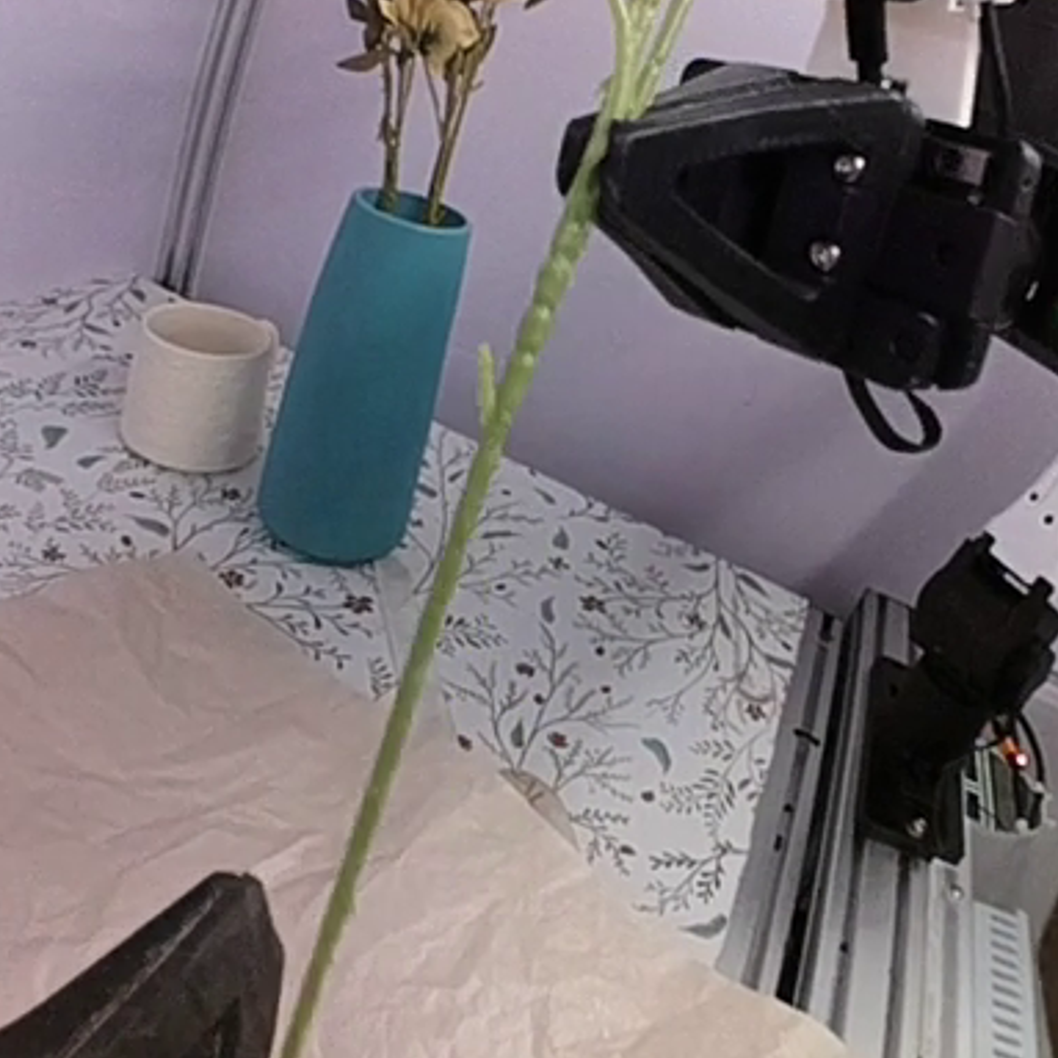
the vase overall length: 8.7 inches.
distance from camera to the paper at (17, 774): 12.5 inches.
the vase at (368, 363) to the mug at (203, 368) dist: 5.2 inches.
